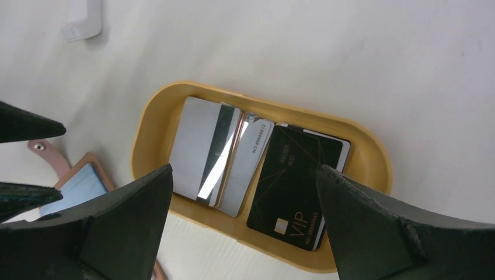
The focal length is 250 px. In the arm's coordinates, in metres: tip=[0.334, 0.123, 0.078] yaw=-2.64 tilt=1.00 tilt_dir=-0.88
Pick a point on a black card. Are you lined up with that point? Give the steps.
Black card: pixel (286, 217)
Going straight down, the gripper lands at: (262, 167)
Error right in the picture ≈ 0.018 m
Error up in the picture ≈ -0.037 m
Picture right, in the arm's axes = (cos(yaw), sin(yaw)) = (cos(-2.64), sin(-2.64)) = (-0.877, -0.481)
Picture up, in the arm's axes = (-sin(yaw), cos(yaw)) = (0.481, -0.877)
Move = error right · picture right + error up · picture up = 0.018 · (-0.877, -0.481) + (-0.037) · (0.481, -0.877) = (-0.034, 0.024) m
Target = tip + move = (0.334, 0.123) + (-0.034, 0.024) = (0.300, 0.147) m
Distance to move = √((-0.034)² + 0.024²) = 0.042 m
Lined up (within 0.02 m)? 0.042 ≥ 0.02, so no
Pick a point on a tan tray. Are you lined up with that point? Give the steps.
Tan tray: pixel (368, 166)
Going straight down, the gripper lands at: (262, 167)
Error right in the picture ≈ 0.078 m
Error up in the picture ≈ 0.001 m
Picture right, in the arm's axes = (cos(yaw), sin(yaw)) = (cos(-2.64), sin(-2.64)) = (-0.877, -0.481)
Picture up, in the arm's axes = (-sin(yaw), cos(yaw)) = (0.481, -0.877)
Move = error right · picture right + error up · picture up = 0.078 · (-0.877, -0.481) + 0.001 · (0.481, -0.877) = (-0.068, -0.038) m
Target = tip + move = (0.334, 0.123) + (-0.068, -0.038) = (0.266, 0.085) m
Distance to move = √((-0.068)² + (-0.038)²) = 0.078 m
Lined up (within 0.02 m)? 0.078 ≥ 0.02, so no
